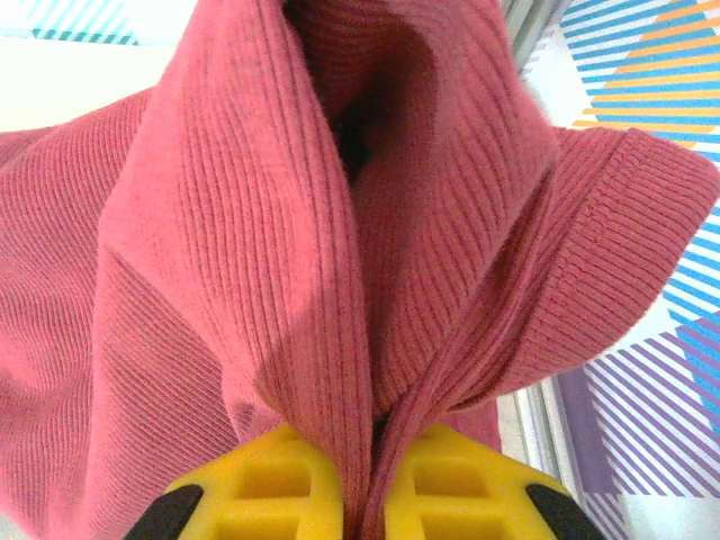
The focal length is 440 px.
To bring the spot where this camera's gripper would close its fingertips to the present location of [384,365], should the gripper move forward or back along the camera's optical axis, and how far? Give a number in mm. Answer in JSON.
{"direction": "back", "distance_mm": 24}

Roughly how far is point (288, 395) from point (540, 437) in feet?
0.924

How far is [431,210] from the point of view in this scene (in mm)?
67

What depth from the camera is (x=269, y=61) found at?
2.43 inches

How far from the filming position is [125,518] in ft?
0.365

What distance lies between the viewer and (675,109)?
0.845 feet

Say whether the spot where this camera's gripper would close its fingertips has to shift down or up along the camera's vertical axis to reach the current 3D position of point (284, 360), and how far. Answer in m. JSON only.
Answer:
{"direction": "up", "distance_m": 0.021}

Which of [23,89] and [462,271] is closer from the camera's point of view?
[462,271]

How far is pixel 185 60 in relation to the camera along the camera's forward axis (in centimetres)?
7.1

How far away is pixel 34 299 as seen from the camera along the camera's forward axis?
0.412ft

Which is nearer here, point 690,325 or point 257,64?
point 257,64

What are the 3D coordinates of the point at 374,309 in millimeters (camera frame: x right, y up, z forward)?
(3, -6, 73)

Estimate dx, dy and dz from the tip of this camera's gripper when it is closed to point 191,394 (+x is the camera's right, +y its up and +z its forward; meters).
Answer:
(-0.045, 0.002, 0.024)

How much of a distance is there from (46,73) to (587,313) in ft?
1.473

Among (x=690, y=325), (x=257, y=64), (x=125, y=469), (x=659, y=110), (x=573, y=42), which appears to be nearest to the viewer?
(x=257, y=64)

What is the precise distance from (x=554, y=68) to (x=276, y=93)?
15.51 inches

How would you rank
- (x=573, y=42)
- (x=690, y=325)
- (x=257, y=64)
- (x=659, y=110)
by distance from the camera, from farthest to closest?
(x=573, y=42) → (x=659, y=110) → (x=690, y=325) → (x=257, y=64)

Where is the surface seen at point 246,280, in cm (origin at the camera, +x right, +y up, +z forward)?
(-1.7, -0.1, 7.1)

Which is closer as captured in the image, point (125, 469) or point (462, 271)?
point (462, 271)

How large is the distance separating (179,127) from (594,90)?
0.347 meters

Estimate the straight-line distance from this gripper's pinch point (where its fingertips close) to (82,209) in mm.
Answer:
100

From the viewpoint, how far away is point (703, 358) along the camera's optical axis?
0.774 ft

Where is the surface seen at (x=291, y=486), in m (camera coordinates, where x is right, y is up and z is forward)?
(-0.010, -0.034, 0.070)

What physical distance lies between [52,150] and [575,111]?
35.6cm

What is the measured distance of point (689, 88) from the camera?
9.82 inches

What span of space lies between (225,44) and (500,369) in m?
0.069

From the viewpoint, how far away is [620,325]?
7.9 cm
